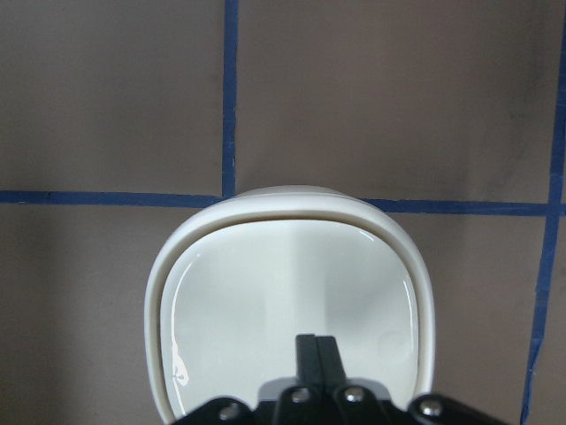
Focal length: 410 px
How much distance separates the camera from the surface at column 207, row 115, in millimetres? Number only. 298
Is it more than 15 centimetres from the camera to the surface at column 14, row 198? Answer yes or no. yes
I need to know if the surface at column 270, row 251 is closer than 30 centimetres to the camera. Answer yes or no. yes
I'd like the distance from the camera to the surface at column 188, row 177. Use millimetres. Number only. 305
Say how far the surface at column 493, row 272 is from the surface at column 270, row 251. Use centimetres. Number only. 21.8
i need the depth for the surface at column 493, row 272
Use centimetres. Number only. 31.0
